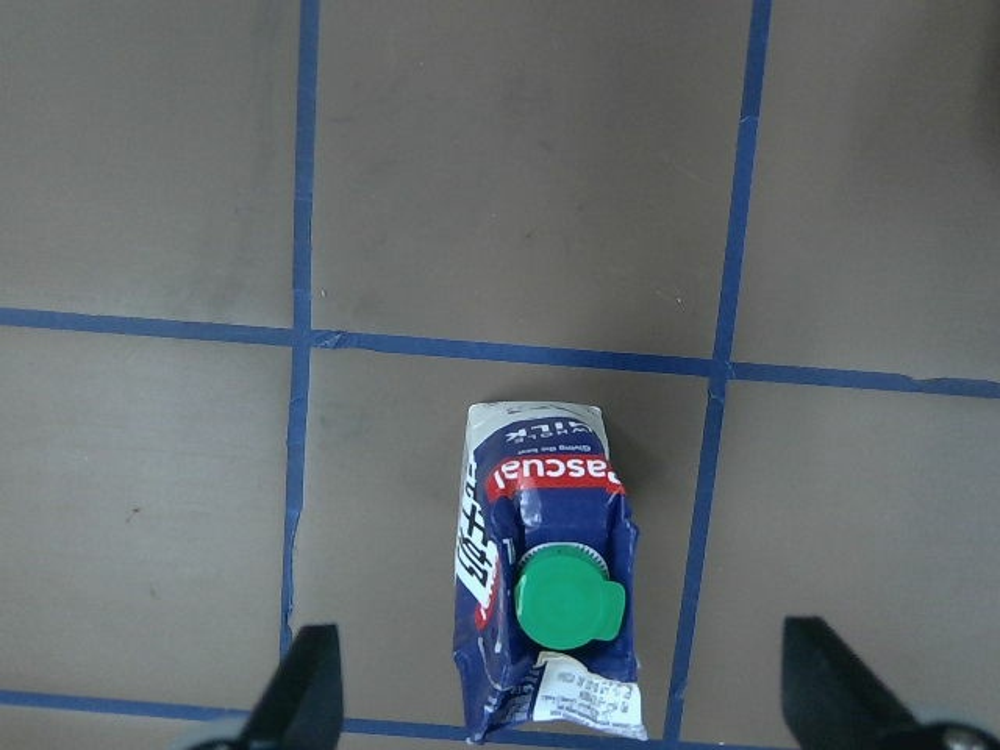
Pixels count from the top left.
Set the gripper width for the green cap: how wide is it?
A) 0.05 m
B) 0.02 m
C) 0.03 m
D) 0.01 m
C
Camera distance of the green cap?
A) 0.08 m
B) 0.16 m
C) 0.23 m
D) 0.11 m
C
